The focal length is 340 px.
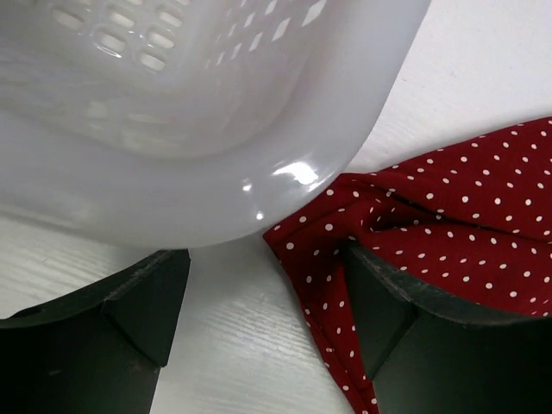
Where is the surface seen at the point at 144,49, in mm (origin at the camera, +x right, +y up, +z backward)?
(-54, 66, -135)

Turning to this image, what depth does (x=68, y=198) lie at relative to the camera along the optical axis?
0.148 ft

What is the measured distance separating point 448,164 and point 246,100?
105mm

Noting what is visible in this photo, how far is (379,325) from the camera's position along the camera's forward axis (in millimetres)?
103

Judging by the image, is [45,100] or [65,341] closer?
[65,341]

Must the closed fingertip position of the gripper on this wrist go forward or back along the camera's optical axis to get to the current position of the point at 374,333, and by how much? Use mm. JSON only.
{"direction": "back", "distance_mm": 42}

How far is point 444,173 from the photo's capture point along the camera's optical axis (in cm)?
16.5

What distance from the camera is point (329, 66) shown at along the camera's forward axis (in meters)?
0.06

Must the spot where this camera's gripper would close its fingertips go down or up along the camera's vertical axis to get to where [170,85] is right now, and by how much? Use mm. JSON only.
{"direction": "up", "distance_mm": 69}

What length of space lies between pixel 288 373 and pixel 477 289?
0.11m

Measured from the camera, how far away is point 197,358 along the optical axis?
0.520ft

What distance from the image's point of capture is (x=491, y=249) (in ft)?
0.57

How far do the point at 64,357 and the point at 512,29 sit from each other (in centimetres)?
24.6

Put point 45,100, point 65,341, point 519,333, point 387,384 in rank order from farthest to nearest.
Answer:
1. point 45,100
2. point 387,384
3. point 65,341
4. point 519,333

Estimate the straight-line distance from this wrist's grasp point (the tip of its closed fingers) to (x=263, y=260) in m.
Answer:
0.01

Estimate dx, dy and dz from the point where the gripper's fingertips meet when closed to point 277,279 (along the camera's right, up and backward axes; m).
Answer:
(0.005, -0.017, -0.015)

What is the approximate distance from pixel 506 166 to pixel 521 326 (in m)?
0.16

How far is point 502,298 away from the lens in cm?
18.1

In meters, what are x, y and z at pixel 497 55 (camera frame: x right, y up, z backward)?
(0.121, 0.086, -0.184)

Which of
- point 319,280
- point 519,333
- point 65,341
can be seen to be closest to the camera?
point 519,333

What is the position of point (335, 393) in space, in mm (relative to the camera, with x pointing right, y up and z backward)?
(31, -99, -183)

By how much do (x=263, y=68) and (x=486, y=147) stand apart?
0.402 feet

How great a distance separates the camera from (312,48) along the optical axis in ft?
0.19

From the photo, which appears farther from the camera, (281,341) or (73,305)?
(281,341)

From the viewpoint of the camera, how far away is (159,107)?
14.0cm

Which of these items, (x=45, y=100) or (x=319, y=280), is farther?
(x=319, y=280)

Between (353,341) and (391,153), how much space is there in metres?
0.10
